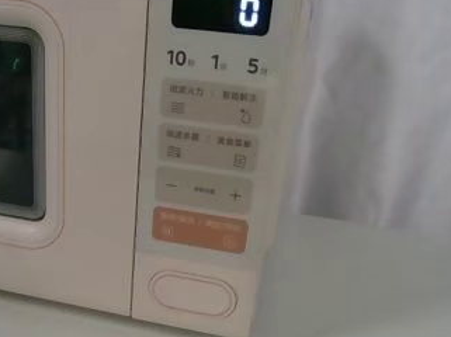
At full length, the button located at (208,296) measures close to 5.6 centimeters.
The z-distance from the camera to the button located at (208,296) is 35.7 centimeters.
